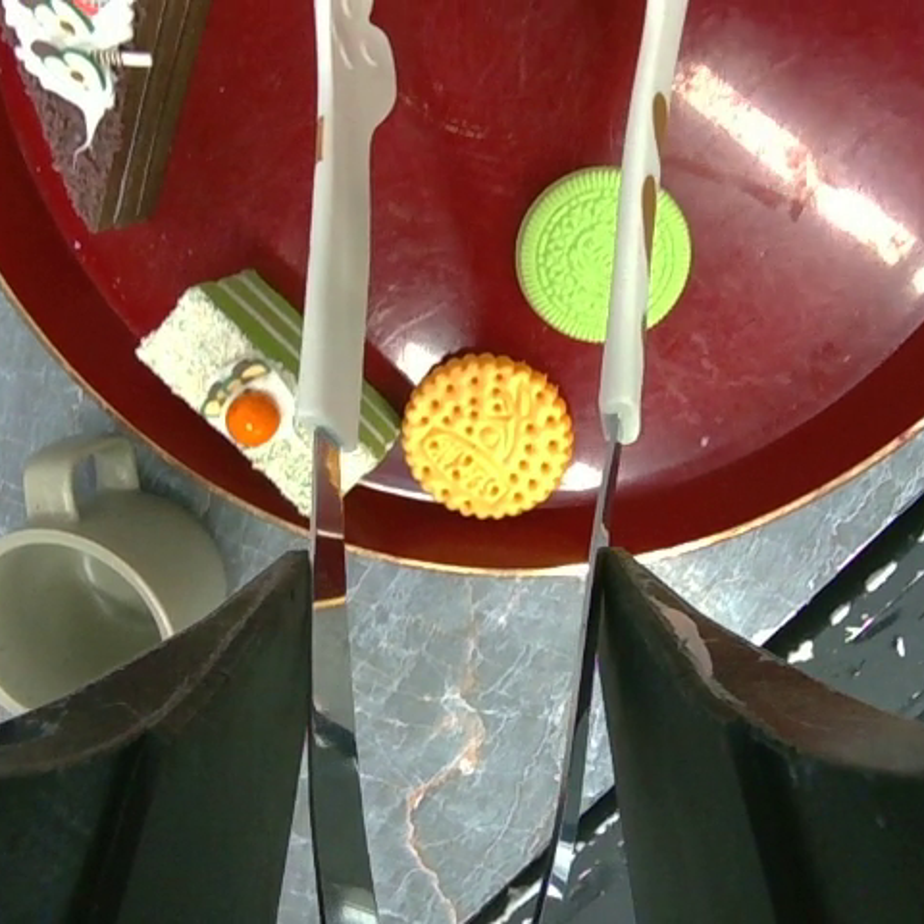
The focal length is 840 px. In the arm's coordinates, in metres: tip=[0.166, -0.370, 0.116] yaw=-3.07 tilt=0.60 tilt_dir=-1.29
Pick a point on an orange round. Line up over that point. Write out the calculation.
Orange round: at (489, 418)
Going straight down, the gripper lands at: (502, 439)
Gap right in the image ≈ -0.004 m
Gap up in the image ≈ 0.006 m
Image right, in the arm's axes = (cos(yaw), sin(yaw)) = (cos(-3.07), sin(-3.07)) = (-0.997, -0.072)
Image up, in the arm's axes = (-sin(yaw), cos(yaw)) = (0.072, -0.997)
Move = gap right × image right + gap up × image up = -0.004 × (-0.997, -0.072) + 0.006 × (0.072, -0.997) = (0.004, -0.006) m
New position = tip + move = (0.166, -0.370) + (0.004, -0.006) = (0.170, -0.376) m
Length of the move = √(0.004² + (-0.006)²) = 0.007 m
Lined up to begin with (within 0.02 m)? 0.007 < 0.02, so yes
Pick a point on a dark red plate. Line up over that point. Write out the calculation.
Dark red plate: at (909, 139)
Going straight down, the gripper lands at: (502, 439)
Gap right in the image ≈ 0.100 m
Gap up in the image ≈ 0.079 m
Image right, in the arm's axes = (cos(yaw), sin(yaw)) = (cos(-3.07), sin(-3.07)) = (-0.997, -0.072)
Image up, in the arm's axes = (-sin(yaw), cos(yaw)) = (0.072, -0.997)
Move = gap right × image right + gap up × image up = 0.100 × (-0.997, -0.072) + 0.079 × (0.072, -0.997) = (-0.094, -0.086) m
New position = tip + move = (0.166, -0.370) + (-0.094, -0.086) = (0.072, -0.456) m
Length of the move = √((-0.094)² + (-0.086)²) = 0.127 m
Lined up to begin with (within 0.02 m)? 0.127 ≥ 0.02, so no
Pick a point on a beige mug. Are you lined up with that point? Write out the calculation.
Beige mug: at (87, 586)
Going straight down, the gripper lands at: (502, 439)
Gap right in the image ≈ -0.137 m
Gap up in the image ≈ -0.056 m
Image right, in the arm's axes = (cos(yaw), sin(yaw)) = (cos(-3.07), sin(-3.07)) = (-0.997, -0.072)
Image up, in the arm's axes = (-sin(yaw), cos(yaw)) = (0.072, -0.997)
Move = gap right × image right + gap up × image up = -0.137 × (-0.997, -0.072) + (-0.056) × (0.072, -0.997) = (0.133, 0.066) m
New position = tip + move = (0.166, -0.370) + (0.133, 0.066) = (0.299, -0.304) m
Length of the move = √(0.133² + 0.066²) = 0.148 m
Lined up (within 0.02 m)? 0.148 ≥ 0.02, so no
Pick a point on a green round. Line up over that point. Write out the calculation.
Green round: at (568, 226)
Going straight down, the gripper lands at: (502, 439)
Gap right in the image ≈ 0.016 m
Gap up in the image ≈ 0.058 m
Image right, in the arm's axes = (cos(yaw), sin(yaw)) = (cos(-3.07), sin(-3.07)) = (-0.997, -0.072)
Image up, in the arm's axes = (-sin(yaw), cos(yaw)) = (0.072, -0.997)
Move = gap right × image right + gap up × image up = 0.016 × (-0.997, -0.072) + 0.058 × (0.072, -0.997) = (-0.012, -0.059) m
New position = tip + move = (0.166, -0.370) + (-0.012, -0.059) = (0.154, -0.429) m
Length of the move = √((-0.012)² + (-0.059)²) = 0.060 m
Lined up to begin with (within 0.02 m)? 0.060 ≥ 0.02, so no
